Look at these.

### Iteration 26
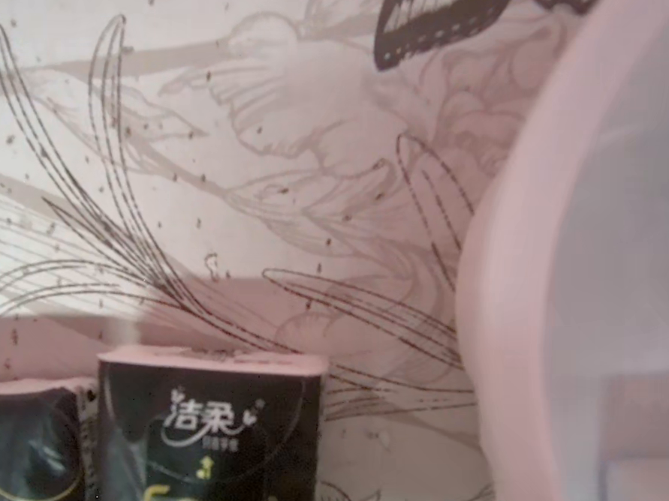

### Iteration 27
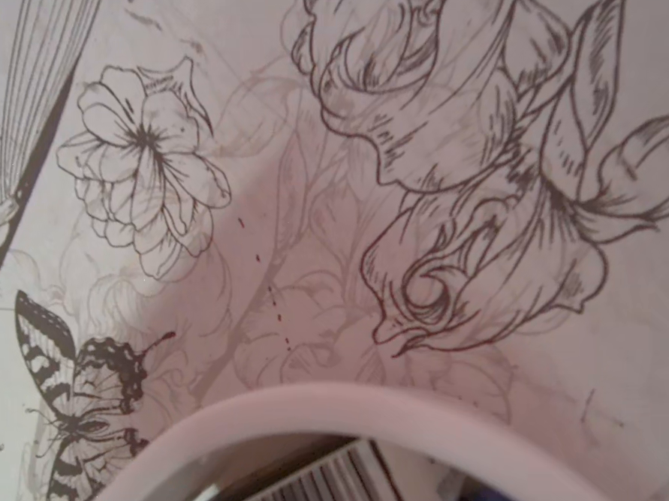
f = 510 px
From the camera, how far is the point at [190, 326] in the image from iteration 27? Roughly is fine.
The depth of the point at [190, 326] in the image from iteration 27 is 144 millimetres.

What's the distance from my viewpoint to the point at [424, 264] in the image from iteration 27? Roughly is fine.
The point at [424, 264] in the image from iteration 27 lies at roughly 127 millimetres from the camera.

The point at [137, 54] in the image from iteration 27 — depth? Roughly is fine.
The z-distance from the camera to the point at [137, 54] in the image from iteration 27 is 154 millimetres.

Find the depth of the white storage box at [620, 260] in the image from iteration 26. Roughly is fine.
The distance from the camera to the white storage box at [620, 260] in the image from iteration 26 is 118 millimetres.

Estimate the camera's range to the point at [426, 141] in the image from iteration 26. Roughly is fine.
The point at [426, 141] in the image from iteration 26 appears at a camera distance of 119 millimetres.

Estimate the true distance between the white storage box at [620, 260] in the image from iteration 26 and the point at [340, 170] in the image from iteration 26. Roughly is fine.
The distance of the white storage box at [620, 260] in the image from iteration 26 from the point at [340, 170] in the image from iteration 26 is about 63 millimetres.

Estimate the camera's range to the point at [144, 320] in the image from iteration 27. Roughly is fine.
The z-distance from the camera to the point at [144, 320] in the image from iteration 27 is 149 millimetres.

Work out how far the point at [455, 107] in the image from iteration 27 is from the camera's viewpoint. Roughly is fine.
In camera coordinates, the point at [455, 107] in the image from iteration 27 has a depth of 128 millimetres.

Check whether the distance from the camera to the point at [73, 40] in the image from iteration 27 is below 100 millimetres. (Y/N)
N

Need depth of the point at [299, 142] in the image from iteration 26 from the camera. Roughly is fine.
The distance from the camera to the point at [299, 142] in the image from iteration 26 comes out to 119 millimetres.

